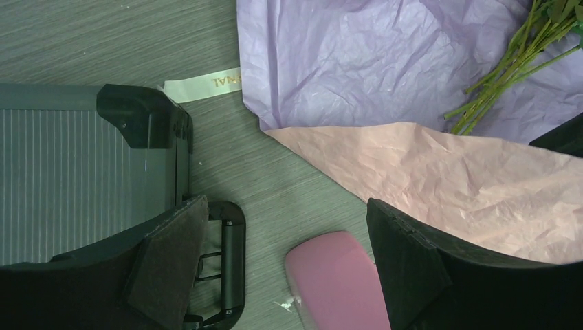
Operator: Do you need to move left to be aligned with the bouquet?
Robot: no
Operator: Would a 50 centimeters advance of the TCP along its approach vector fall short of the bouquet?
Robot: no
